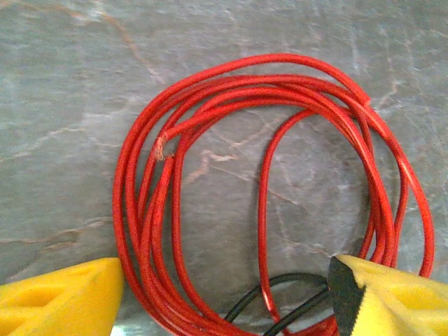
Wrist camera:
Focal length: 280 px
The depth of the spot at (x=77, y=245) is 3.8 in.
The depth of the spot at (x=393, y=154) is 4.9 in.
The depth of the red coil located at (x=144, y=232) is 3.7 in.
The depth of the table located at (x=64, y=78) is 3.8 in.
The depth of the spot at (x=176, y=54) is 4.2 in.
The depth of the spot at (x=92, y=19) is 3.9 in.
